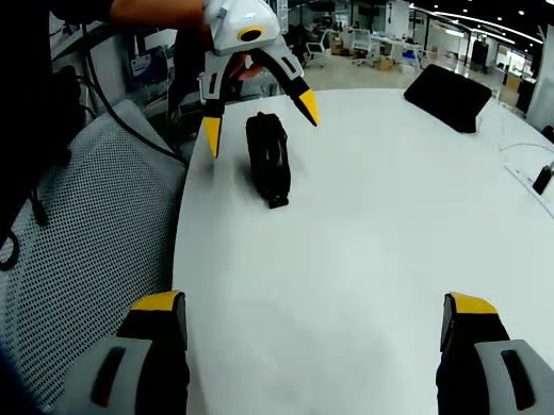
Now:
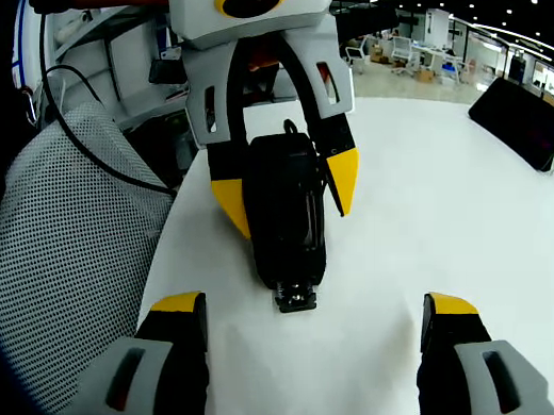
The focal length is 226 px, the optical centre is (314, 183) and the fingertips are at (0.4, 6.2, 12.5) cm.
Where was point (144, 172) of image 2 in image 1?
[166, 146]
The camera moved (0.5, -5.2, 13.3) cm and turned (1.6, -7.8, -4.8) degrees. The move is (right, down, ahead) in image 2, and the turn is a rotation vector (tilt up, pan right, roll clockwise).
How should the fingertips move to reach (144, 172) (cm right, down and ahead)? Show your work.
Same point in image 1: (166, 146)
Lens distortion: too large to triangulate
Depth ≈ 20.8 cm
Right of the camera ≈ -19.8 cm
Down from the camera ≈ -1.3 cm
From the fingertips = (right, down, depth) - fingertips = (-19.8, -1.3, 20.8) - (0.4, 6.2, 12.5) = (-20.2, -7.5, 8.3) cm
Between the fingers? no
